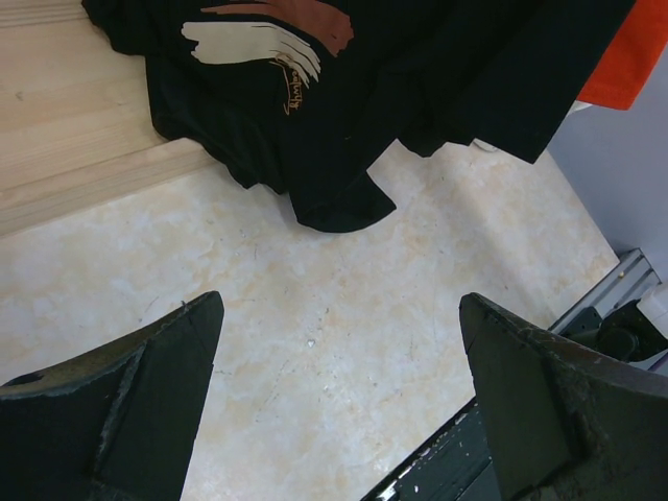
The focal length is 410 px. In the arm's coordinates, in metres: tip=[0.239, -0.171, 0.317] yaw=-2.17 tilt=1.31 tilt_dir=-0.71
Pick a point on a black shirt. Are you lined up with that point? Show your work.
Black shirt: at (418, 63)
Going straight down, the gripper lands at: (235, 386)
Offset right in the image ≈ 0.083 m
Offset up in the image ≈ 0.215 m
Image right, in the arm's axes = (cos(yaw), sin(yaw)) = (cos(-2.17), sin(-2.17)) = (-0.564, -0.826)
Image up, in the arm's axes = (-sin(yaw), cos(yaw)) = (0.826, -0.564)
Move = offset right · image right + offset up · image up = 0.083 · (-0.564, -0.826) + 0.215 · (0.826, -0.564) = (0.131, -0.190) m
Target = tip + move = (0.239, -0.171) + (0.131, -0.190) = (0.370, -0.361) m
Distance to move = √(0.131² + (-0.190)²) = 0.231 m
Lined up (within 0.02 m)? 0.231 ≥ 0.02, so no
